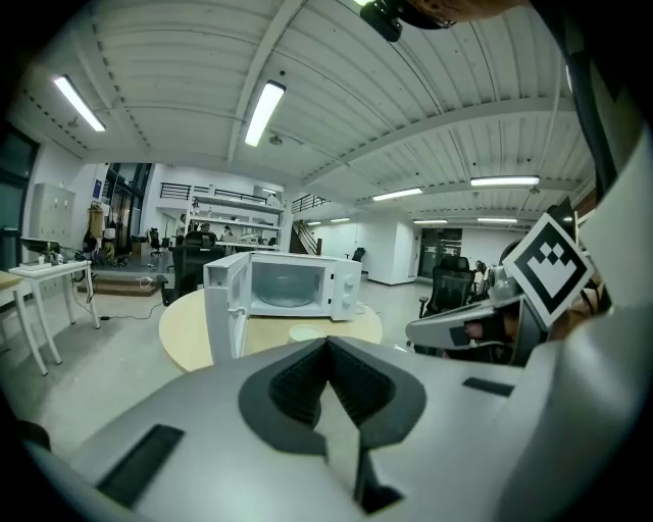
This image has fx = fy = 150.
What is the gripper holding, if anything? The gripper doesn't appear to be holding anything.
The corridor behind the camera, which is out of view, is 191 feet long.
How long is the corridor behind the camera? 191 feet
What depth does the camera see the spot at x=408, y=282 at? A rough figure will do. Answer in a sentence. The spot at x=408, y=282 lies at roughly 545 cm from the camera.
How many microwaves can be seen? Just one
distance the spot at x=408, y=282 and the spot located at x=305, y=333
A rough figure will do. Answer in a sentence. distance from the spot at x=408, y=282 to the spot located at x=305, y=333 is roughly 598 cm
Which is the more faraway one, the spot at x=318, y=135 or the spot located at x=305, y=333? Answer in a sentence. As for the spot at x=318, y=135 and the spot located at x=305, y=333, the farther away is the spot at x=318, y=135.
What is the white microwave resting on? The microwave is on a round, light wood-coloured table.
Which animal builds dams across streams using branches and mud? The beaver
